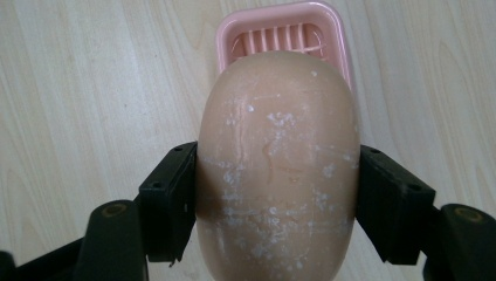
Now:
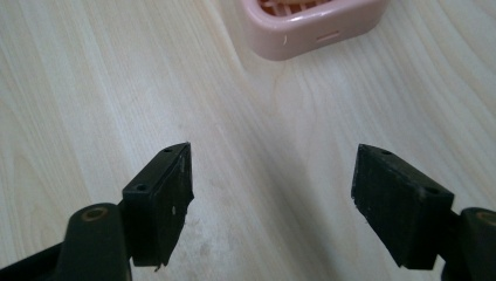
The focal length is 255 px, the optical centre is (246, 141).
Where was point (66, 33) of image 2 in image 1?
[77, 121]
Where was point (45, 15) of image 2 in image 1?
[59, 101]
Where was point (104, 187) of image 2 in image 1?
hidden
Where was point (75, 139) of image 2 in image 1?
[77, 215]
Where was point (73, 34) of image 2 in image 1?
[83, 124]
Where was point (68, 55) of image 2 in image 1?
[77, 142]
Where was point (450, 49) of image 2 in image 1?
hidden
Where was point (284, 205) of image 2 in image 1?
out of view
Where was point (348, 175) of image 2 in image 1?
out of view
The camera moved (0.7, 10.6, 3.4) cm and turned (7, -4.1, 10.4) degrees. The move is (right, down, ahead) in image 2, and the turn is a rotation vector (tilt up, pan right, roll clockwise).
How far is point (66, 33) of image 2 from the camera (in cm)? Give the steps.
In image 1: (77, 121)
Lens distortion: small
Corrected for the turn = (77, 121) rotated by (-7, 4.1, -10.4) degrees = (103, 180)
Parallax in y = 180 − 33 = 147 px
Pixels from centre = 180 − 141 = 39 px
Depth = (focal length × move down − pixels from centre × move ahead) / parallax = (255 × 10.6 − 39 × 3.4) / 147 = (2703 − 132.6) / 147 = 2570.4 / 147 = 17.5 cm
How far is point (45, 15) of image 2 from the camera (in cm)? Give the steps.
In image 1: (59, 101)
Lens distortion: small
Corrected for the turn = (59, 101) rotated by (-7, 4.1, -10.4) degrees = (85, 164)
Parallax in y = 164 − 15 = 149 px
Pixels from centre = 164 − 141 = 23 px
Depth = (focal length × move down − pixels from centre × move ahead) / parallax = (255 × 10.6 − 23 × 3.4) / 149 = (2703 − 78.2) / 149 = 2624.8 / 149 = 17.6 cm
